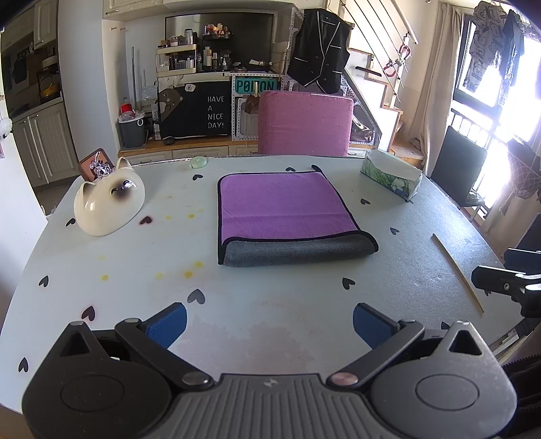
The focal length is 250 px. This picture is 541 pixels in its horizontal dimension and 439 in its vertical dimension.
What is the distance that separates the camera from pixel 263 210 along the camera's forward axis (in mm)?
531

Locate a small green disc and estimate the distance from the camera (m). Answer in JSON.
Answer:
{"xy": [199, 162], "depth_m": 0.659}

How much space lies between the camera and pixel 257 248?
43.1cm

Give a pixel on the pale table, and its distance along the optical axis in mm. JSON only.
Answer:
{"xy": [270, 320], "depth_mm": 359}

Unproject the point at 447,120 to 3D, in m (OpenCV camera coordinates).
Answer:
(1.969, -1.392, 2.013)

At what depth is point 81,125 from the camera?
149.3 cm

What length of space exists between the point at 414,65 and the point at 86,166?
3.14 m

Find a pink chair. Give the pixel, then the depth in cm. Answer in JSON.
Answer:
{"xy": [304, 124], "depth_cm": 173.2}

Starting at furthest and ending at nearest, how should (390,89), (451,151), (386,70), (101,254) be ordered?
1. (390,89)
2. (386,70)
3. (451,151)
4. (101,254)

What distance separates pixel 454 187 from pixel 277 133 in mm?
1359

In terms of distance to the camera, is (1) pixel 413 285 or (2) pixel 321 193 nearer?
(1) pixel 413 285

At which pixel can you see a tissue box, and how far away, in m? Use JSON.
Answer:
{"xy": [390, 177], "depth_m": 0.627}

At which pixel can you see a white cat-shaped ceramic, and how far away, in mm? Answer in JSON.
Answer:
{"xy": [107, 205], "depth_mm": 420}

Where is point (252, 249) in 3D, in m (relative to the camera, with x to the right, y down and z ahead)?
(-0.029, 0.006, 0.427)

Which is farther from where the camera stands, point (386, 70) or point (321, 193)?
point (386, 70)

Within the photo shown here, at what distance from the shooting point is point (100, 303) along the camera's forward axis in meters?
0.34

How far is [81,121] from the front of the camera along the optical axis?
1.46 meters

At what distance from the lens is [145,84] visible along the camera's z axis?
71.14 inches

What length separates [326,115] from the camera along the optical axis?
1723mm

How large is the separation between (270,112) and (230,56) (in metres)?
0.69

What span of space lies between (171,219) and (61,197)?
2139mm

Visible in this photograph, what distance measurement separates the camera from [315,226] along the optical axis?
1.673 feet

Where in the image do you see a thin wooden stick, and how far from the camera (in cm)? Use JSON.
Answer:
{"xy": [463, 279], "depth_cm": 43.4}
